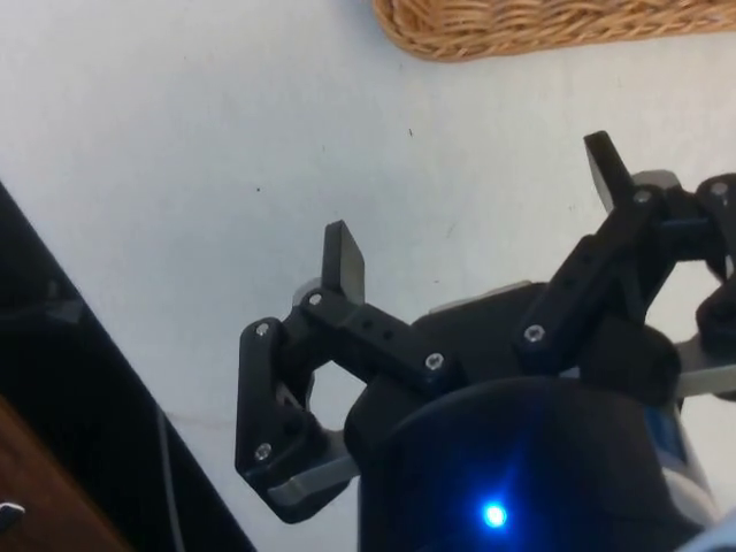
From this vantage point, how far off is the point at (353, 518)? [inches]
30.2
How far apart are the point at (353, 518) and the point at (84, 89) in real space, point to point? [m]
0.522
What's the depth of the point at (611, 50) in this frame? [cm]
40.0
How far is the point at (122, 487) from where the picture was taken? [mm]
824
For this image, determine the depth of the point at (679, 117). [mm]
425
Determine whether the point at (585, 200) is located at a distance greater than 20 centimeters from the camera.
Yep.
